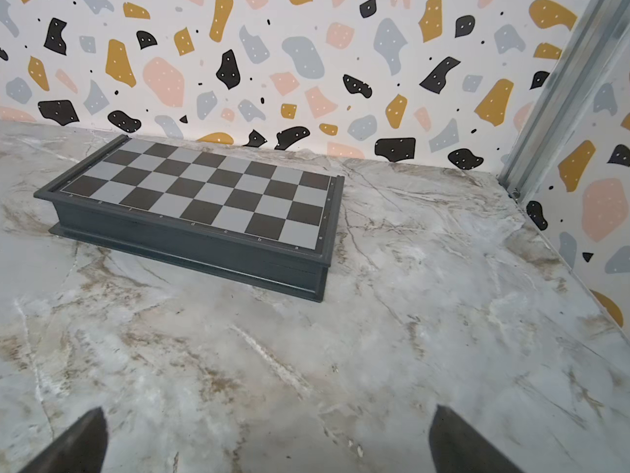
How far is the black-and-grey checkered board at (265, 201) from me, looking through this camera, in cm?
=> approximately 29 centimeters
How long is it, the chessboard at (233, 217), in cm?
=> approximately 24 centimeters
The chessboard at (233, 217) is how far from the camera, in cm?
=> approximately 27 centimeters
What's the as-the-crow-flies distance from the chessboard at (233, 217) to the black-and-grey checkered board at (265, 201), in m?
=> approximately 0.04 meters
